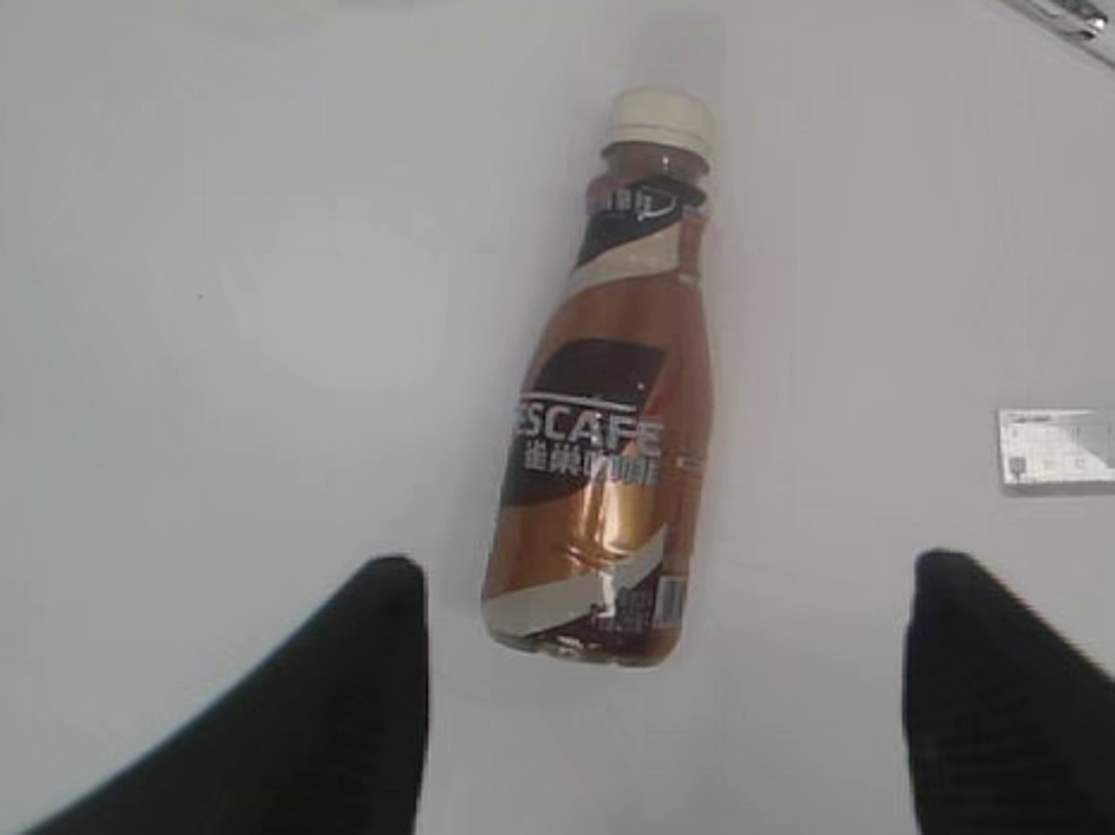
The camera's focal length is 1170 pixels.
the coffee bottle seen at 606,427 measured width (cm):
5
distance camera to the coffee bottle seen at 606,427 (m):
0.32
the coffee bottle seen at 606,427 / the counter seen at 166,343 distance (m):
0.15
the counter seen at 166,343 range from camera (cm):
37
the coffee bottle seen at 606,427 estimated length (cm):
16
